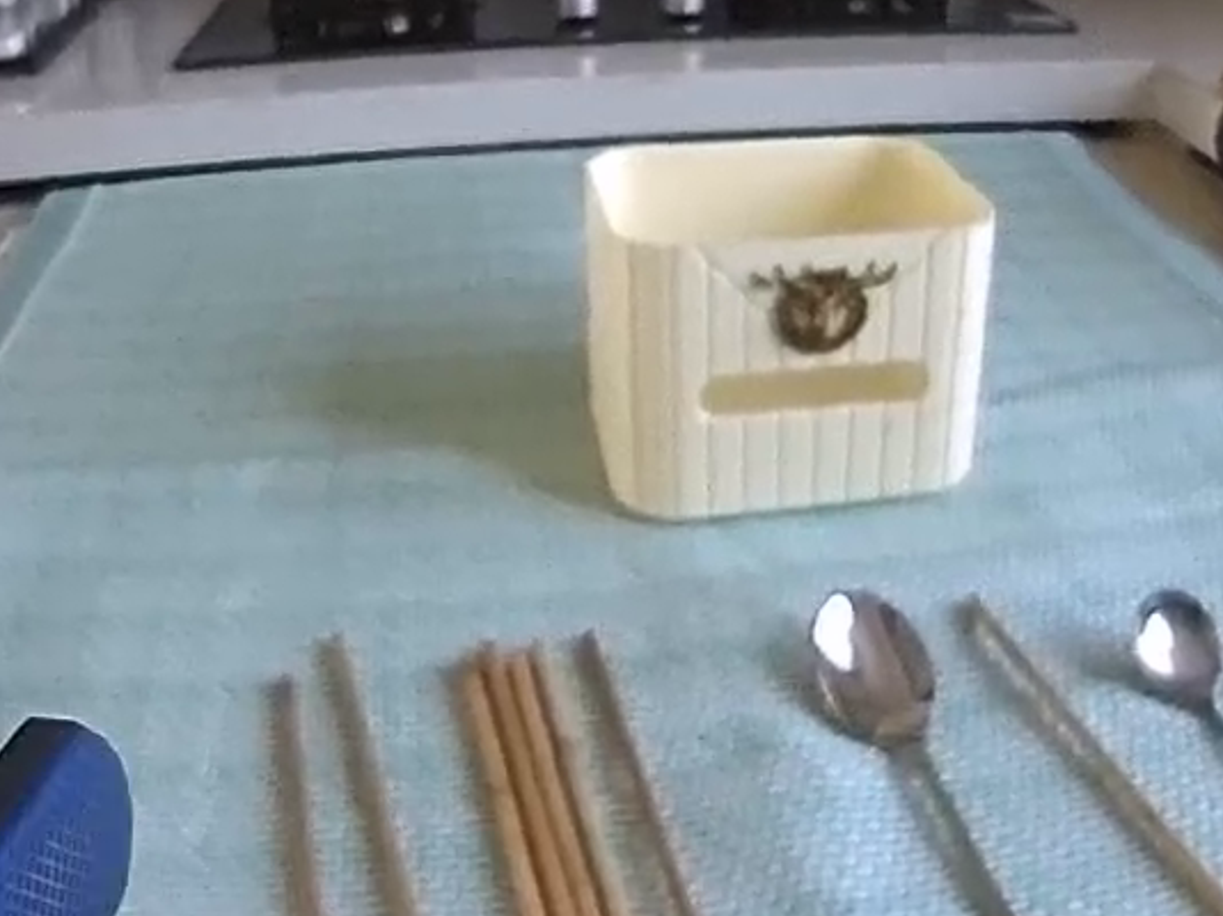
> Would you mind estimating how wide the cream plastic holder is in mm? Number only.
162
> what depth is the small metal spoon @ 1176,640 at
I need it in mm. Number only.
483
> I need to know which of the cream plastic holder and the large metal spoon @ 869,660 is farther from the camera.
cream plastic holder
